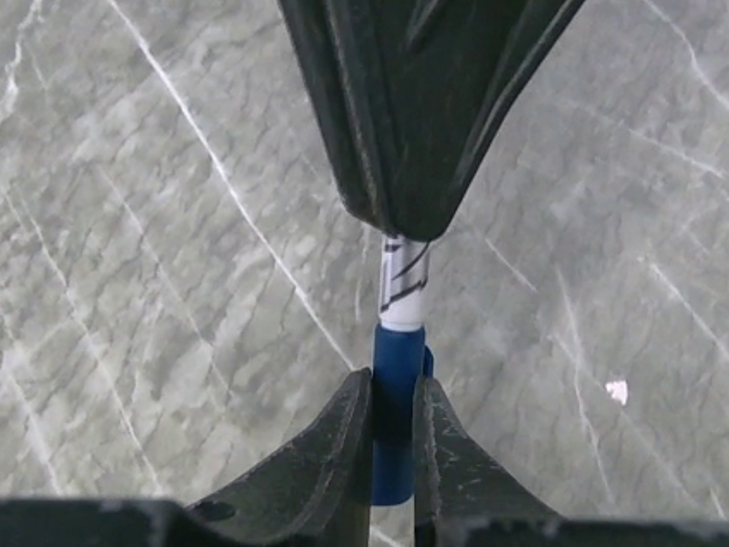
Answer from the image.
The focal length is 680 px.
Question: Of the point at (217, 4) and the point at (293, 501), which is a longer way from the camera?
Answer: The point at (217, 4).

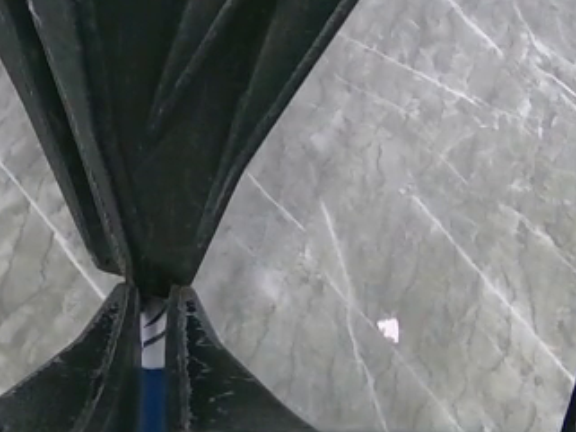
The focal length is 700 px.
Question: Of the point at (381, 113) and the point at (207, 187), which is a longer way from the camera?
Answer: The point at (381, 113).

